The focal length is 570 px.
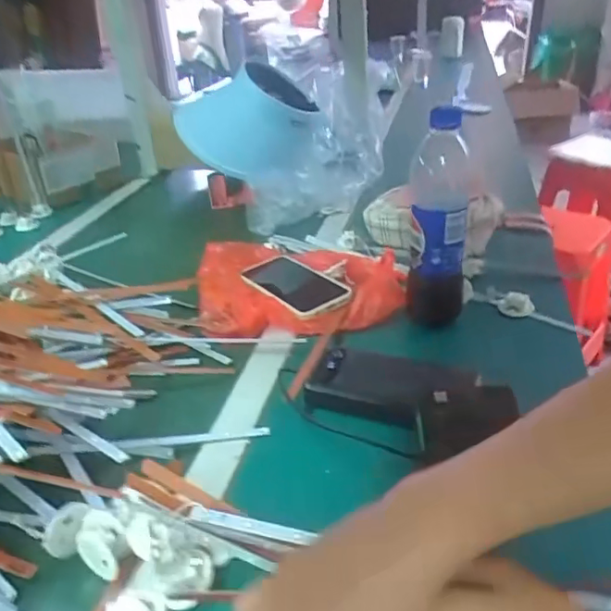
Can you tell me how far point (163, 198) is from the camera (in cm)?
114.2

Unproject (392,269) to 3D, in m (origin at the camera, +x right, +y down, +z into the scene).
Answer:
(0.106, -0.044, 0.693)

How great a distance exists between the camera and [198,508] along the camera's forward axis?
0.385 meters

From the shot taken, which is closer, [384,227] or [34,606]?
[34,606]

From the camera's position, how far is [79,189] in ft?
3.289

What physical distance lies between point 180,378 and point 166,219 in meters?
0.666

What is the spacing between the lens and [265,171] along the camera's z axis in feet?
2.914

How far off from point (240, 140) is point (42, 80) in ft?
1.409

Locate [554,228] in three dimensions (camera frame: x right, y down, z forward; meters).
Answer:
(0.662, -0.206, 1.506)

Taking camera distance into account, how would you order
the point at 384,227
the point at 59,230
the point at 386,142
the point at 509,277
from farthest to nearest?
the point at 386,142
the point at 59,230
the point at 384,227
the point at 509,277

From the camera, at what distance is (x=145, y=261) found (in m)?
1.224

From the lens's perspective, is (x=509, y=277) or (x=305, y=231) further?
(x=305, y=231)

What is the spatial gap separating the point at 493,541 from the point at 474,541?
10 mm

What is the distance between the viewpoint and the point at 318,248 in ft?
2.584

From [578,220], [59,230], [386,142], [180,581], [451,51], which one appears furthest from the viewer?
[451,51]

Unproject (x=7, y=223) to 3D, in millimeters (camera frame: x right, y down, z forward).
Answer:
(-493, -136, 936)

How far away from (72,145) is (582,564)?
1.040 metres

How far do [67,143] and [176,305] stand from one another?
1.815ft

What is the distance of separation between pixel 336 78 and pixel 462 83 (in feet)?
2.077

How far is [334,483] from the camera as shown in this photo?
1.482 ft

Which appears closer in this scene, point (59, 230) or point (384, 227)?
point (384, 227)

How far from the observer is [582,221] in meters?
1.563

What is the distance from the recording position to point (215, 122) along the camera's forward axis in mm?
876
